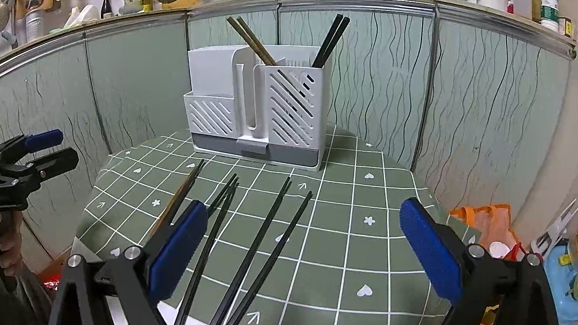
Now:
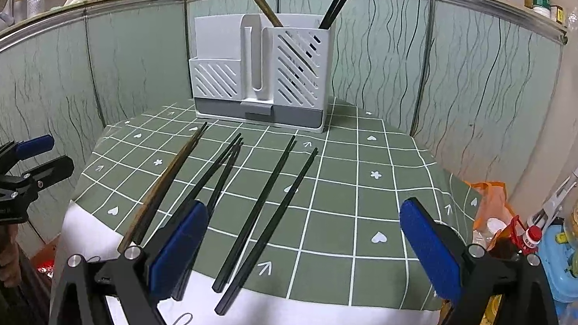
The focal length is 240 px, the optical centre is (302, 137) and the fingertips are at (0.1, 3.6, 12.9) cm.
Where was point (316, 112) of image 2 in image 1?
[312, 151]
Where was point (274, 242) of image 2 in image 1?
[263, 293]
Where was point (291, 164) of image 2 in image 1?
[284, 209]
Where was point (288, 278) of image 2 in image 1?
out of view
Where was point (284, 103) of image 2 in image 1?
[279, 142]
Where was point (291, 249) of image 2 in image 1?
[278, 301]
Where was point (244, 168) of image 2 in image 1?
[238, 213]
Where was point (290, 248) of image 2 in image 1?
[277, 299]
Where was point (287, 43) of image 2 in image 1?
[280, 82]
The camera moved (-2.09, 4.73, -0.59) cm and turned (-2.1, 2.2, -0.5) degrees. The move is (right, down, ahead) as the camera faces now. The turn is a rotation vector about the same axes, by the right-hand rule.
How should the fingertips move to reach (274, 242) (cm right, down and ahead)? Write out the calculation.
Same point in image 1: (263, 293)
Lens distortion: too large to triangulate
Depth by eye ≈ 20.3 cm
Right of the camera ≈ -2.5 cm
Down from the camera ≈ 9.6 cm
Offset = (right, down, depth) - fingertips = (-2.5, 9.6, 20.3) - (0.1, 3.6, 12.9) = (-2.6, 6.0, 7.4) cm
Would the fingertips close on that exact spot? no
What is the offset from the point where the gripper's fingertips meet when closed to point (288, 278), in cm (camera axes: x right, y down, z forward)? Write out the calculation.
Same point in image 1: out of view, so can't triangulate
Depth by eye ≈ 17.1 cm
Right of the camera ≈ -1.1 cm
Down from the camera ≈ 11.5 cm
Offset = (right, down, depth) - fingertips = (-1.1, 11.5, 17.1) - (0.1, 3.6, 12.9) = (-1.2, 7.9, 4.2) cm
Would the fingertips close on that exact spot? no
